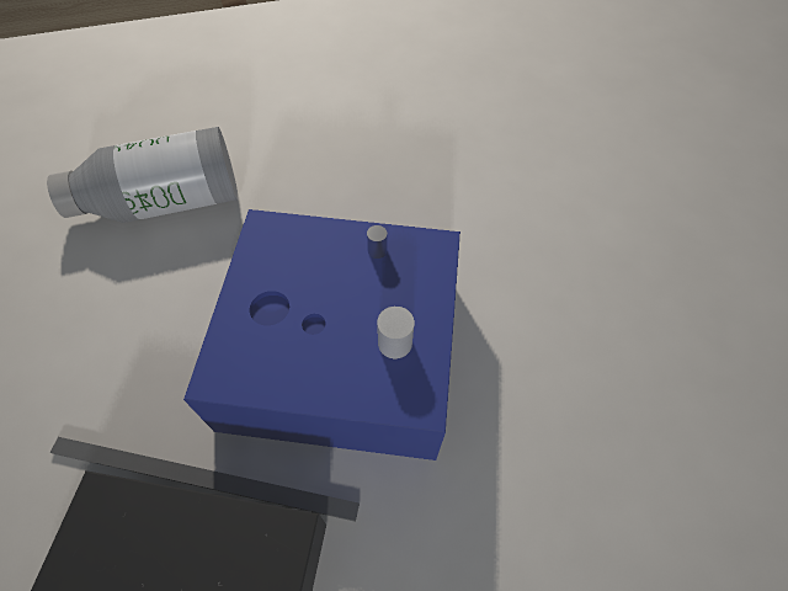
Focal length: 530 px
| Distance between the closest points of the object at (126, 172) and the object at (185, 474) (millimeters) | 145 |
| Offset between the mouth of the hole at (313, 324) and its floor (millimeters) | 4 |
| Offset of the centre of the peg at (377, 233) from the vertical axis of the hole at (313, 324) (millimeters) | 58 |
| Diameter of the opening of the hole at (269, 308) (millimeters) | 22 |
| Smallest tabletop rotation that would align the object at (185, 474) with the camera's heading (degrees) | 80 |
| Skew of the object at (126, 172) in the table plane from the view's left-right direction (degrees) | 16 |
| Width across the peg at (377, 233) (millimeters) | 11 |
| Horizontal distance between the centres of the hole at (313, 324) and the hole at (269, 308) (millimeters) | 26 |
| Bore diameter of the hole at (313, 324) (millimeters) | 13 |
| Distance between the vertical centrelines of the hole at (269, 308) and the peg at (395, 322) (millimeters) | 71 |
